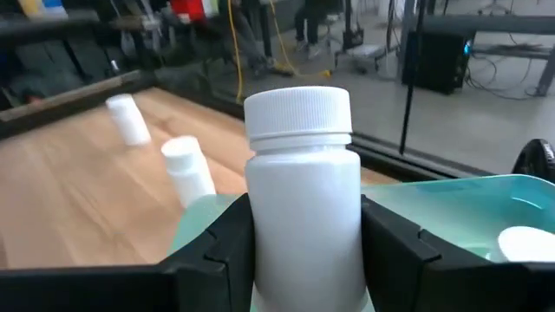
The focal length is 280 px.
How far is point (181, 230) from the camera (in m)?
0.193
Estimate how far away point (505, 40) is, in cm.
255.6
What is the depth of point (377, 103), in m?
2.433
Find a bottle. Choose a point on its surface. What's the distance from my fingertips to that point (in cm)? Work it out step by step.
Where the fingertips would meet: at (310, 204), depth ≈ 10.9 cm
Bottle: at (303, 168), depth ≈ 7.6 cm
Forward = object depth - fingertip depth = 7.6 - 10.9 = -3.3 cm
Right of the fingertips ≈ -0.5 cm
Down from the fingertips ≈ -1.5 cm
Total distance = √(forward² + right² + down²) = √((-3.3)² + (-0.5)² + (-1.5)²) = 3.7 cm
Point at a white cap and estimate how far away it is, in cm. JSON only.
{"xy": [526, 243], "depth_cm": 14.0}
